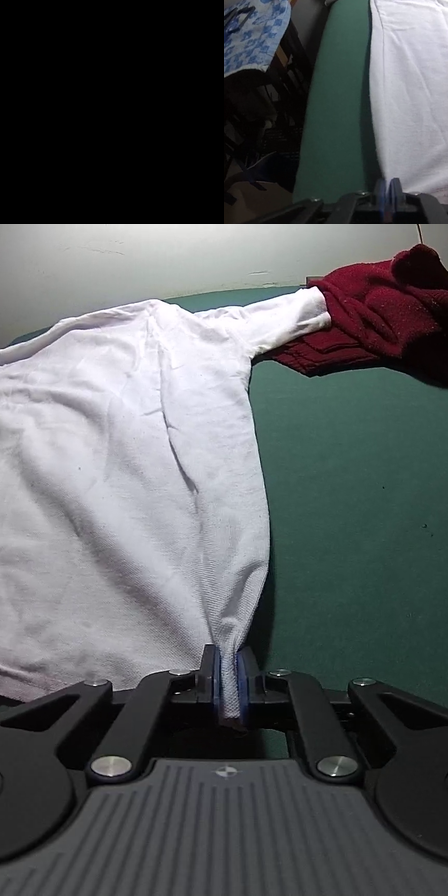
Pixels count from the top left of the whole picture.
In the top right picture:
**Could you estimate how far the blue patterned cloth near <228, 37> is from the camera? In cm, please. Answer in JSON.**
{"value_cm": 50.5}

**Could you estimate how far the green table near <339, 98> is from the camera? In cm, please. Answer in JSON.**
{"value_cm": 25.3}

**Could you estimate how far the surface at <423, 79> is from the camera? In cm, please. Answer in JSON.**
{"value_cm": 22.6}

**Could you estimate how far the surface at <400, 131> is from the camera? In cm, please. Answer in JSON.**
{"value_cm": 19.6}

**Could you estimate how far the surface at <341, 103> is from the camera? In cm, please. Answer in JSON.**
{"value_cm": 24.8}

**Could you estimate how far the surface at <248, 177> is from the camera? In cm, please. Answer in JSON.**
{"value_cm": 74.4}

